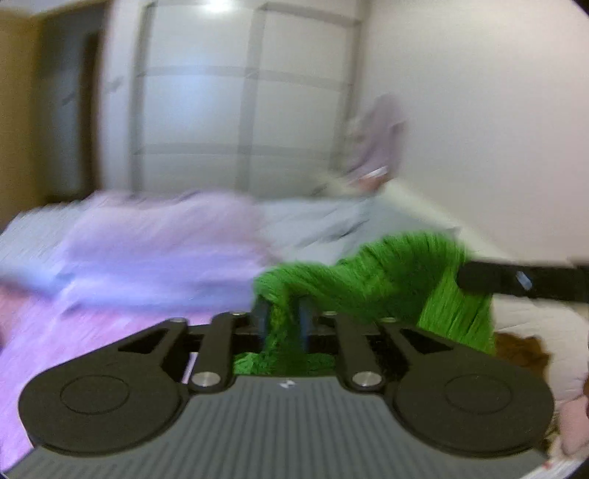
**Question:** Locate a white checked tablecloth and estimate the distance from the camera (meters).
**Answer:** There isn't a white checked tablecloth in this view.

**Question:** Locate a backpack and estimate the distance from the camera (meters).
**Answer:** I can't spot any backpack.

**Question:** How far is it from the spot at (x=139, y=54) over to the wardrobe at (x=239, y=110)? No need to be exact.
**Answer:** Approximately 0.9m.

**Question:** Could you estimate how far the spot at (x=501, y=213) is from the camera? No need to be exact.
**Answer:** Approximately 0.9m.

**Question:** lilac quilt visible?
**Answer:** Yep.

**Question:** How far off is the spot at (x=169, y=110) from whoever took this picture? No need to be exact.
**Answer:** Approximately 1.8m.

